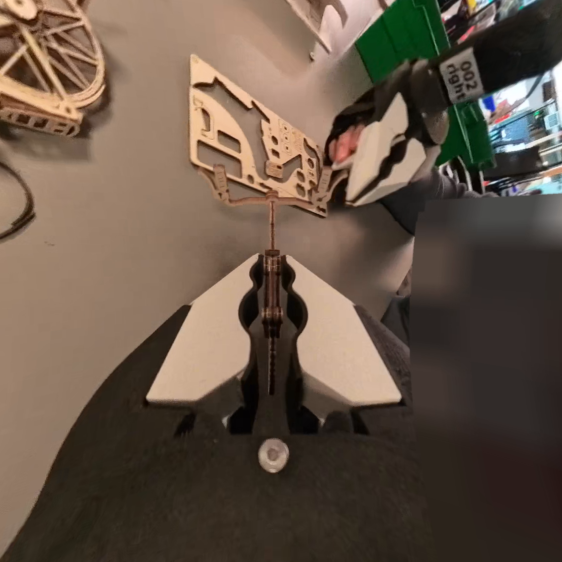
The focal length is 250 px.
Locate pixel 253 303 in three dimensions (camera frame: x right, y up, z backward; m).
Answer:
(-0.012, -0.009, -0.104)

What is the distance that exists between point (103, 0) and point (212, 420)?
247 mm

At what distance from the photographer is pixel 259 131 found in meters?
0.239

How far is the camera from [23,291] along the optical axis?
0.110 metres

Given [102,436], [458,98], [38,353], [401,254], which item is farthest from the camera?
[401,254]

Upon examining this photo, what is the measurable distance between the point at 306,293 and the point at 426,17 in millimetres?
525

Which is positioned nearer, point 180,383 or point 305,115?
point 180,383

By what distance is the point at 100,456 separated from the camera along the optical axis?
0.052 meters

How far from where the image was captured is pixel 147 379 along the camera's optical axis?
6.8cm

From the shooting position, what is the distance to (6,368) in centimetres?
10.3

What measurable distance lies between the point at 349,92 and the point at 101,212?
1.375 feet

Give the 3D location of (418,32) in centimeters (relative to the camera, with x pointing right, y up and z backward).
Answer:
(21.3, 38.8, -40.3)

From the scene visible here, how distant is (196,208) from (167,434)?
0.503 feet

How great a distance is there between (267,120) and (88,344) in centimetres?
24.2

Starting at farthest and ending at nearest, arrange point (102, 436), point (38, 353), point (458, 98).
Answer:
1. point (458, 98)
2. point (38, 353)
3. point (102, 436)

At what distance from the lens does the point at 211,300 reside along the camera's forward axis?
0.097 m

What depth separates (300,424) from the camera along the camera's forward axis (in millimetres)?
214

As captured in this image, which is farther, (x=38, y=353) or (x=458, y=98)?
(x=458, y=98)

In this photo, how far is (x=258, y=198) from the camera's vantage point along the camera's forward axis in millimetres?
151

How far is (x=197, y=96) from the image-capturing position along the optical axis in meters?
0.191

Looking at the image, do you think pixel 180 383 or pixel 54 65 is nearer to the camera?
pixel 180 383

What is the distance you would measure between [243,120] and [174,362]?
227 millimetres

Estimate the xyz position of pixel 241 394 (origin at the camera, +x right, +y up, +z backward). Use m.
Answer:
(-0.011, -0.032, -0.069)
